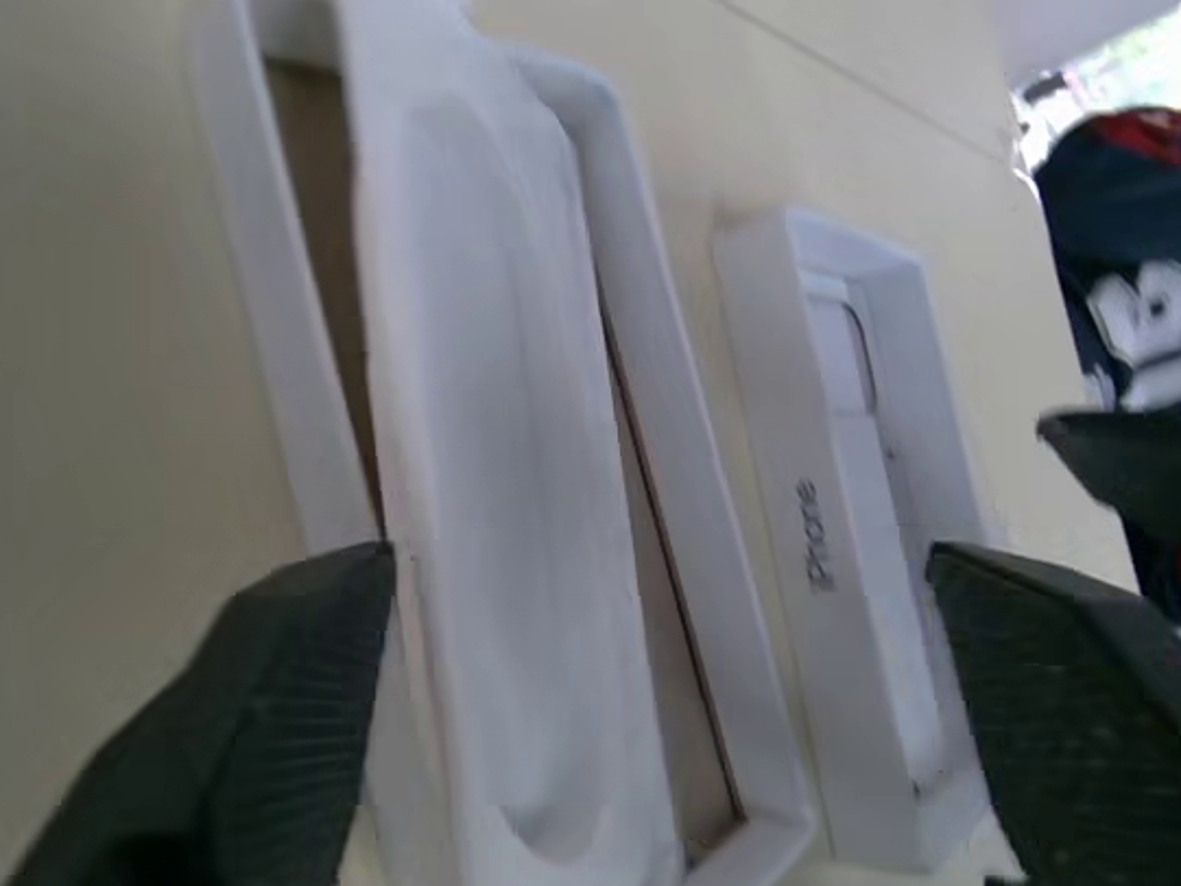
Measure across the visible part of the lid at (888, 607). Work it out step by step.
Actual size ≈ 19.6 cm
Opposite edges: (813, 215), (938, 866)
Apparent size = √((938 - 813)² + (866 - 215)²) = 663 px
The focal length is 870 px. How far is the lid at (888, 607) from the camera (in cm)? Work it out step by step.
Distance from the camera = focal length · actual size / apparent size = 870 · 19.6 / 663 = 25.7 cm
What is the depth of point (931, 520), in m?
0.323
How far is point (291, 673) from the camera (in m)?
0.069
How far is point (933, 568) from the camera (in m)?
0.104
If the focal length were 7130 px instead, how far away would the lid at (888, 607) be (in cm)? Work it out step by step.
Distance from the camera = focal length · actual size / apparent size = 7130 · 19.6 / 663 = 210.8 cm
